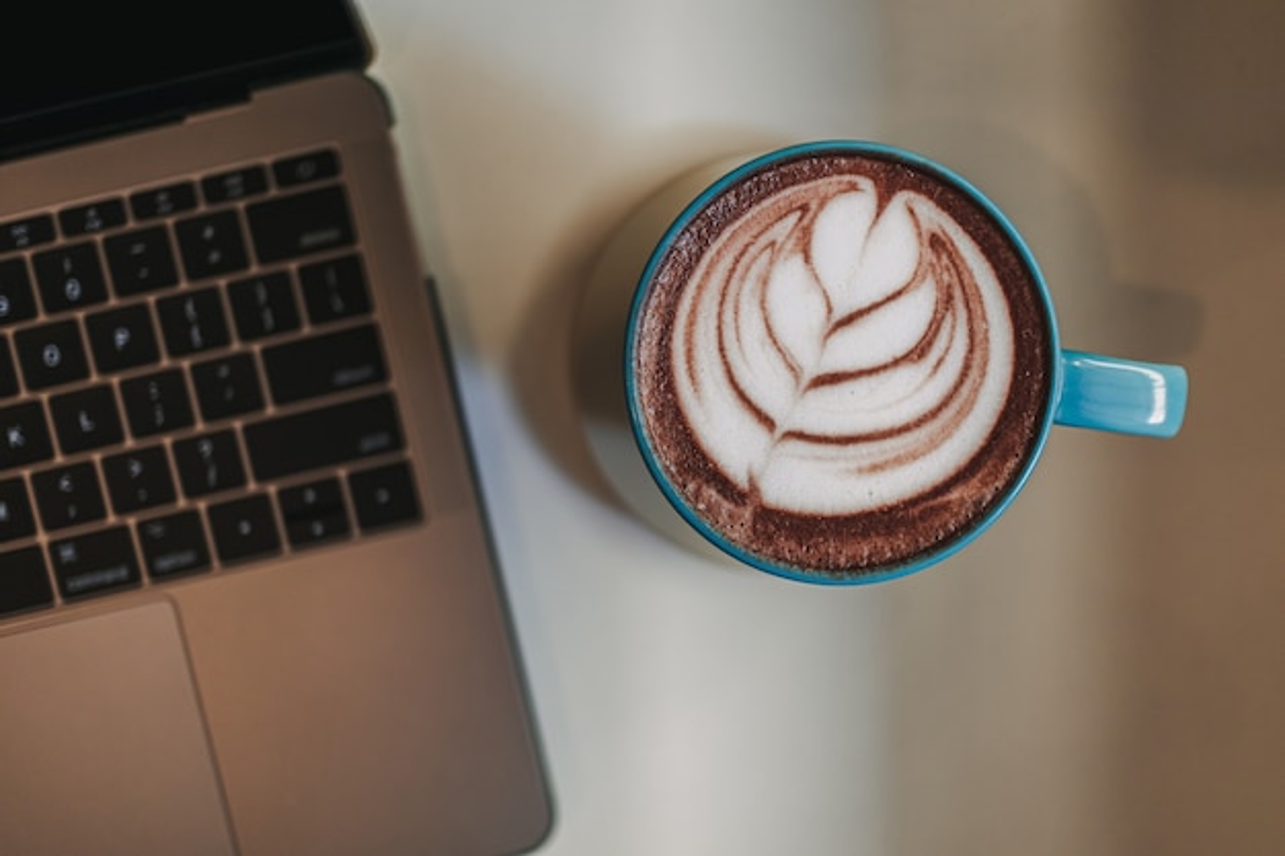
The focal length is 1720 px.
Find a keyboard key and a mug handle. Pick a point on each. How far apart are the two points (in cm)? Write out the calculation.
Keyboard key: at (323, 438), depth ≈ 35.7 cm
Mug handle: at (1121, 395), depth ≈ 32.2 cm
Difference across the image ≈ 15.7 cm
Depth difference = 35.7 - 32.2 = 3.5 cm
Total distance = √(difference across the image² + depth difference²) = √(15.7² + 3.5²) = 16.1 cm
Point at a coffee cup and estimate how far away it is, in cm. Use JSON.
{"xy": [836, 364], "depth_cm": 33.1}
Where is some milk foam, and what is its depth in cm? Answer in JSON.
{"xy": [840, 347], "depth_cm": 33.0}
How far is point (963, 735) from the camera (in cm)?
38.8
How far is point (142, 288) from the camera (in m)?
0.355
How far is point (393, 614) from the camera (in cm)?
36.4
